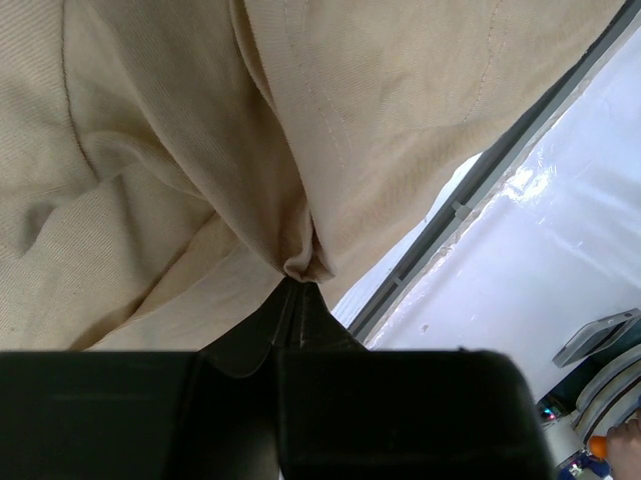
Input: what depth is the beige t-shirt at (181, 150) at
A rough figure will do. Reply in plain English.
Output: Approximately 4 inches.
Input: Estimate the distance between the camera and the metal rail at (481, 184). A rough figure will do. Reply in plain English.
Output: The camera is 8 inches from the metal rail at (481, 184).
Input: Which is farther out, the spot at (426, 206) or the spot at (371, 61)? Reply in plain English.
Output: Probably the spot at (426, 206).
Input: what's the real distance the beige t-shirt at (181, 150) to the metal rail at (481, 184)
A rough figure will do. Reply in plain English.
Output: I get 6 inches.
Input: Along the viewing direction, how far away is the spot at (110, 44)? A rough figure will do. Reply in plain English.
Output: It's 3 inches away.
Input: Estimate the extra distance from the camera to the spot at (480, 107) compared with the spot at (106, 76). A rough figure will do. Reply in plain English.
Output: Around 2 inches, I think.
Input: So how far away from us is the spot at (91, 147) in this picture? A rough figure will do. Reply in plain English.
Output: About 4 inches.
